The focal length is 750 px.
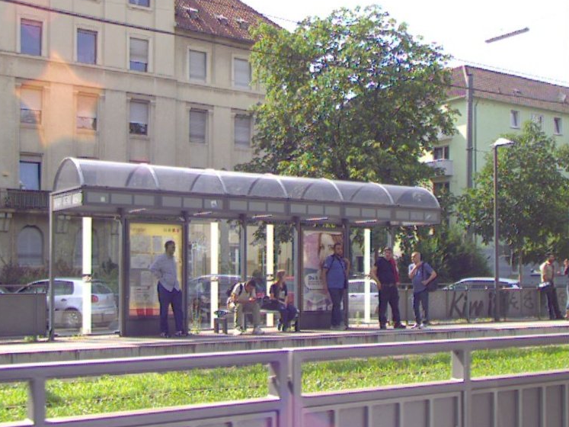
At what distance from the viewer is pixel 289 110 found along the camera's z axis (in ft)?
118

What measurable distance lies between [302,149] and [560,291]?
27.3m

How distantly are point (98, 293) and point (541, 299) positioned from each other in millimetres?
12373

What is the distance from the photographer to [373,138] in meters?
29.3

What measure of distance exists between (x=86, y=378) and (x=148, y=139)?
111 feet

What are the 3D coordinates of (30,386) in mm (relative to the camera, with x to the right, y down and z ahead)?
(-3067, 2008, 8711)

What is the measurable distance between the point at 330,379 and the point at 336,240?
721cm

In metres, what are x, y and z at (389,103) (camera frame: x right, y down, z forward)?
(4.80, -4.90, 36.01)

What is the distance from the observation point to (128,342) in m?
11.4

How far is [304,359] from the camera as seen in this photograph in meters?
12.1

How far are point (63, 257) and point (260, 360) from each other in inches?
1145

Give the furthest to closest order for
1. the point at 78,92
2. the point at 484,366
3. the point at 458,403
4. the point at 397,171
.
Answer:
the point at 78,92 → the point at 397,171 → the point at 484,366 → the point at 458,403

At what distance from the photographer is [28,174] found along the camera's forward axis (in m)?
38.7

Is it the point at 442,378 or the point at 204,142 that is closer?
the point at 442,378

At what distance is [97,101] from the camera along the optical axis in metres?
40.7

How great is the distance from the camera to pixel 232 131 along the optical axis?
4667 cm

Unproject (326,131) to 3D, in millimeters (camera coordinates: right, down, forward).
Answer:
(1730, -3400, 33232)

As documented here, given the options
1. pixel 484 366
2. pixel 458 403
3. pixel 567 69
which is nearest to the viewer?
pixel 567 69

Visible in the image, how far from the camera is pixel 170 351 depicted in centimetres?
1187

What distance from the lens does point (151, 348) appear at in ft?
38.2

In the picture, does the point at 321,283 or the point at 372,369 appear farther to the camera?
the point at 321,283

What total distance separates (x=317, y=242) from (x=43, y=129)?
26145 millimetres

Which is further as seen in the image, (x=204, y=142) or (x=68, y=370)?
(x=204, y=142)
